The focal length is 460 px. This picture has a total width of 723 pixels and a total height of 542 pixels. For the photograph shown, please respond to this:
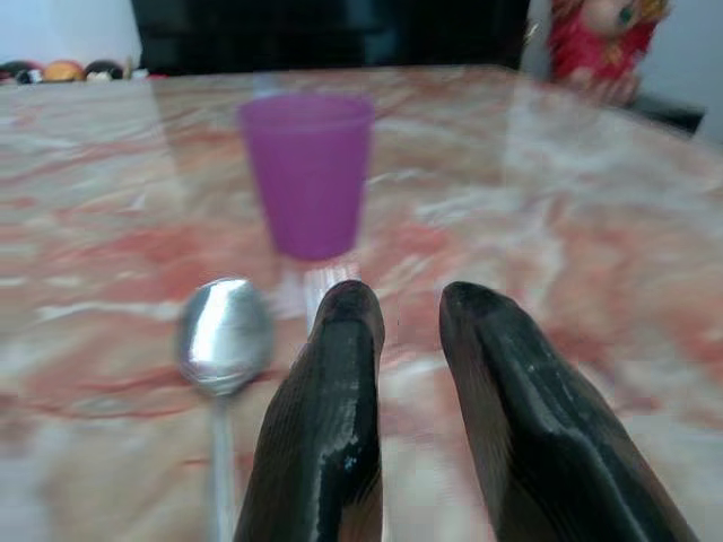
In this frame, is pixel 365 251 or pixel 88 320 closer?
pixel 88 320

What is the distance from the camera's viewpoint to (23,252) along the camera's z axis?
0.277 metres

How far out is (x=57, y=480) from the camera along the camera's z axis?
152 mm

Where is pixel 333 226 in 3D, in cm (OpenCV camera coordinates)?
(-1.4, -2.2, 24.7)

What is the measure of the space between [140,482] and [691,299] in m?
0.258

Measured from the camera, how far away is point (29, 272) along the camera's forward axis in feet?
0.845

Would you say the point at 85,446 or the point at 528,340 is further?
the point at 85,446

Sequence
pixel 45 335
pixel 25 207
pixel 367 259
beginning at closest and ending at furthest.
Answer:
pixel 45 335 → pixel 367 259 → pixel 25 207

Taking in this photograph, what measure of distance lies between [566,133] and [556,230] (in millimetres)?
230

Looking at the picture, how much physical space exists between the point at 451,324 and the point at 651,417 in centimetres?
12.8

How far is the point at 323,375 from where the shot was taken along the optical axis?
65 mm

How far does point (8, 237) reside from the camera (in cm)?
29.3

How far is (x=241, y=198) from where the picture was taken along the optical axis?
1.106ft

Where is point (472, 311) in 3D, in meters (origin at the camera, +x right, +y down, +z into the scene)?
(0.020, 0.008, 0.080)

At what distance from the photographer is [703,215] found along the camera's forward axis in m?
0.304

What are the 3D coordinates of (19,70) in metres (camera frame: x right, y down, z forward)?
(-0.881, -0.513, 1.178)

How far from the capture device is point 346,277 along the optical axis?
0.247 meters

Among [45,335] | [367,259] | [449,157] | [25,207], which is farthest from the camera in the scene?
[449,157]

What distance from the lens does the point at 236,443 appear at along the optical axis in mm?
161

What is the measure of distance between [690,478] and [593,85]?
131.7 cm

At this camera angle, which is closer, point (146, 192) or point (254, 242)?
point (254, 242)

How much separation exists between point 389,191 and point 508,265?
0.122 meters

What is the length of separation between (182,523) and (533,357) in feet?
0.414
